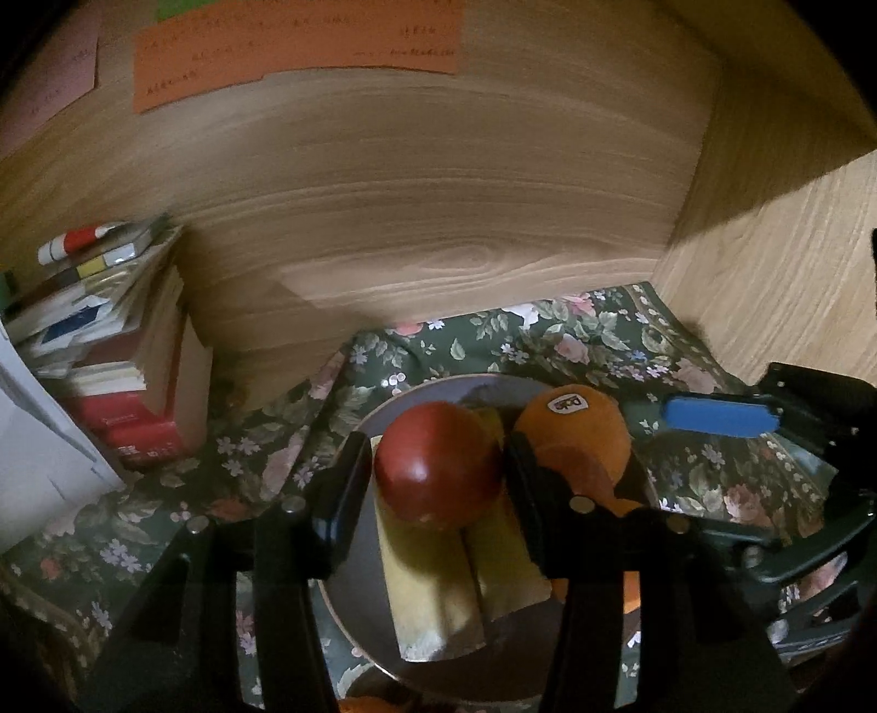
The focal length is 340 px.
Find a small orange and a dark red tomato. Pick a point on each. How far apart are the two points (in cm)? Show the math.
Small orange: pixel (574, 414), depth ≈ 15.4 cm
Dark red tomato: pixel (437, 459), depth ≈ 9.3 cm
Offset across the image ≈ 6.7 cm
Depth offset = 15.4 - 9.3 = 6.1 cm
Straight-line distance = √(offset across the image² + depth offset²) = √(6.7² + 6.1²) = 9.1 cm
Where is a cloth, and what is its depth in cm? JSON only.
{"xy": [616, 340], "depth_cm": 30.8}
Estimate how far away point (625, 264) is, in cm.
34.5
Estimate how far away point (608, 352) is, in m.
0.29
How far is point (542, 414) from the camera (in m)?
0.16
